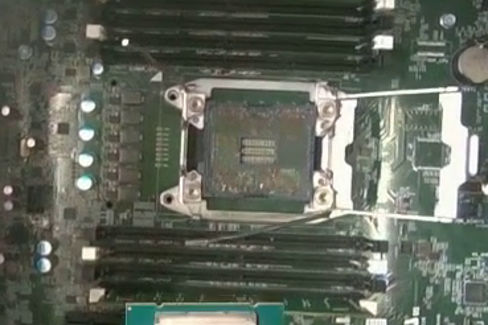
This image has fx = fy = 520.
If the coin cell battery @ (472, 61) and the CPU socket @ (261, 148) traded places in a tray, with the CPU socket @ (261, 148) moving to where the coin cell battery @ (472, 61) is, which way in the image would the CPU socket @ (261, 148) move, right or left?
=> Right
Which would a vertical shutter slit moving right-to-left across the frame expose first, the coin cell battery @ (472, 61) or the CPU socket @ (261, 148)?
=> The coin cell battery
